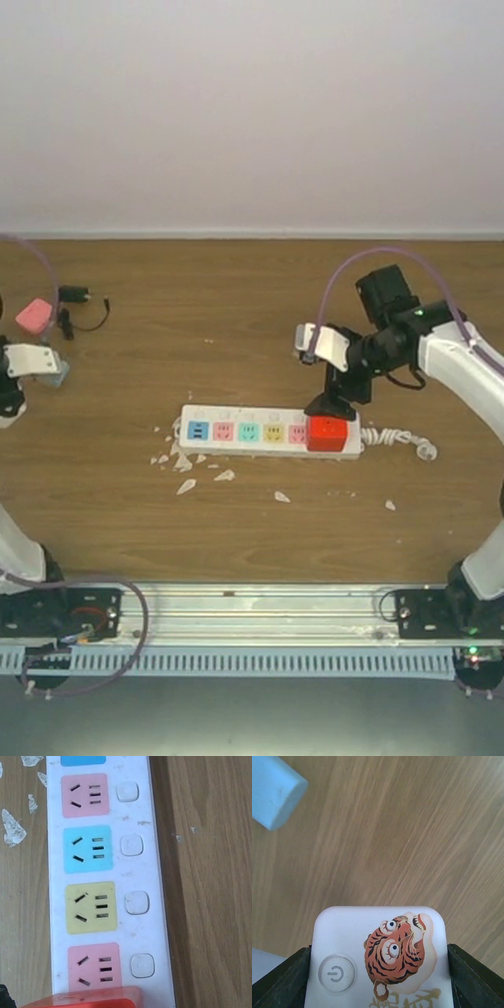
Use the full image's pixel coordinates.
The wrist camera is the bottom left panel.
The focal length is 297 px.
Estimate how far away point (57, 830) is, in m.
0.21
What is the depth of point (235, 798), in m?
0.25
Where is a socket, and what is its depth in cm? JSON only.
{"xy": [109, 866], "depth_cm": 20.6}
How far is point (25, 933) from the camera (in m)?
0.23
